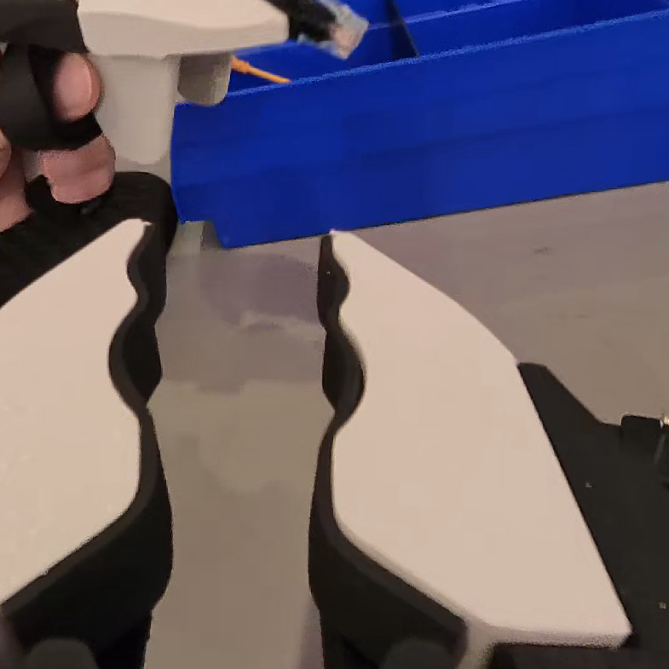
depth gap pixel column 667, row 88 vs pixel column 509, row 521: 11 inches
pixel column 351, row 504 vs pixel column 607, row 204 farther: pixel column 607, row 204
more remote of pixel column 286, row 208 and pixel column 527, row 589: pixel column 286, row 208
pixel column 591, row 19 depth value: 20 inches
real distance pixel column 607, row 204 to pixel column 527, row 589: 14 inches
